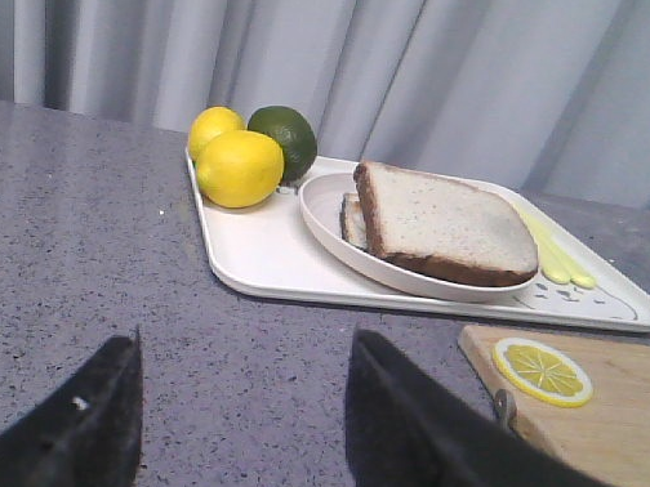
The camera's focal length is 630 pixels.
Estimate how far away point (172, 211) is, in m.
0.506
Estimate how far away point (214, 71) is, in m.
0.675
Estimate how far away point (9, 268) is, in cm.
39.3
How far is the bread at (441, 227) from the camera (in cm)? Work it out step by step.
Real span ≈ 13.9 cm
Endpoints: (361, 207), (536, 251)
Span in the image = sqrt((536 - 361)^2 + (251 - 207)^2) = 180 px
Distance = focal length * real span / span in the image = 630 * 13.9 / 180 = 48.6 cm
